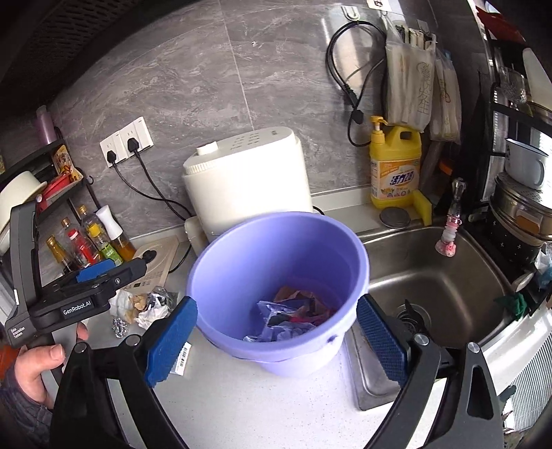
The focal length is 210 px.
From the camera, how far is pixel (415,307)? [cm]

The depth is 43.1 centimeters.

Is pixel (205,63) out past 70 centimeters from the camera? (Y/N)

N

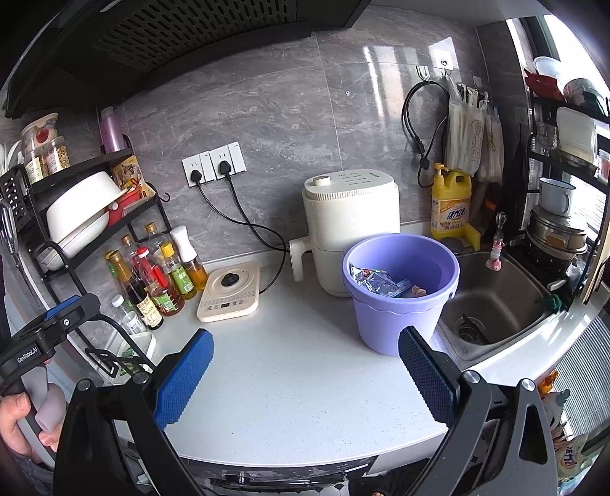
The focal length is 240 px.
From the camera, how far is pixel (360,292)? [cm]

The depth is 31.1 centimeters.

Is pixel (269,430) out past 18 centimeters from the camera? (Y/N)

Y

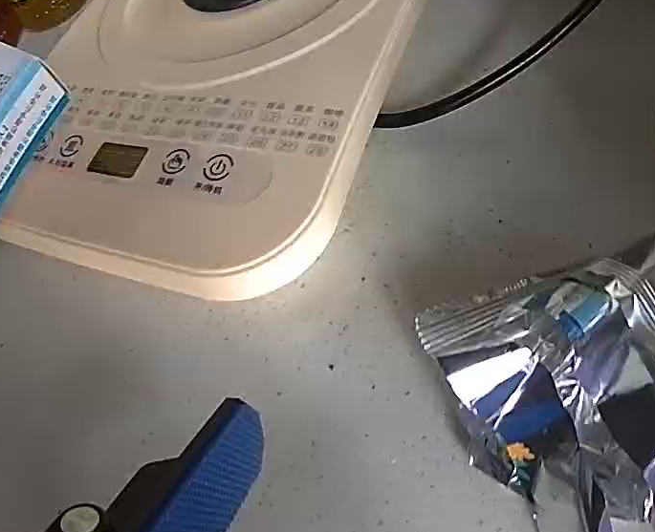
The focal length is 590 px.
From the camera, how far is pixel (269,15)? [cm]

The depth is 22.4 centimeters.

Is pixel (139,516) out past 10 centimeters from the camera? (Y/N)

N

